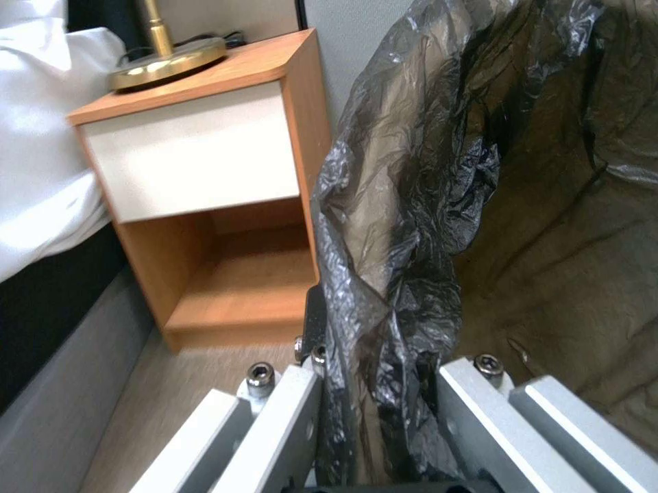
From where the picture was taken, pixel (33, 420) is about 489 mm away.
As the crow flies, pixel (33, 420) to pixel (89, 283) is 178 mm.
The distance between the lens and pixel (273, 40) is 672 mm.
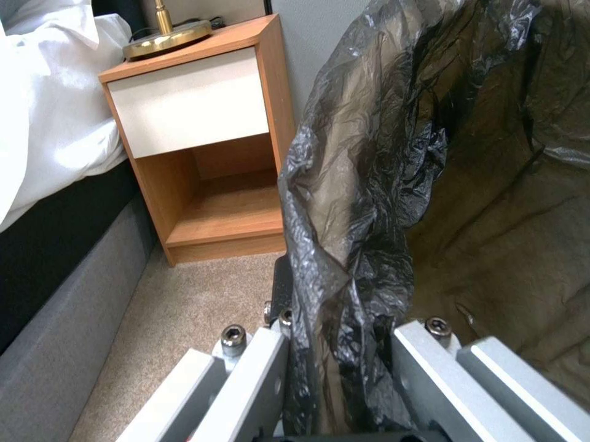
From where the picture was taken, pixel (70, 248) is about 607 mm away.
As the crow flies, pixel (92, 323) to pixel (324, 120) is 702 mm.
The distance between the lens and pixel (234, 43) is 578 mm.
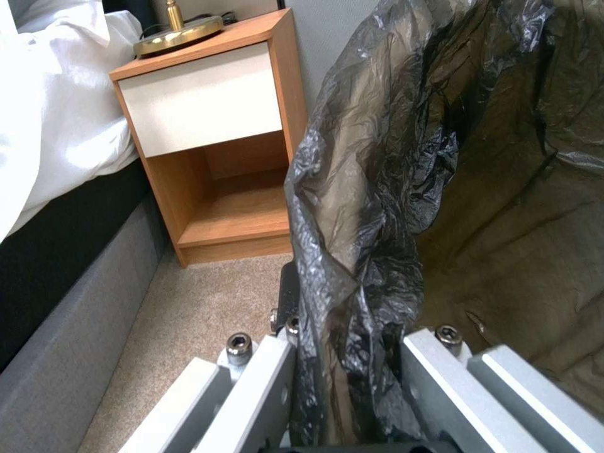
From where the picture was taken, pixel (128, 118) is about 676 mm away.
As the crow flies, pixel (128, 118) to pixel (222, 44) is 260 mm.
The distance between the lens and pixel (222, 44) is 587 mm.
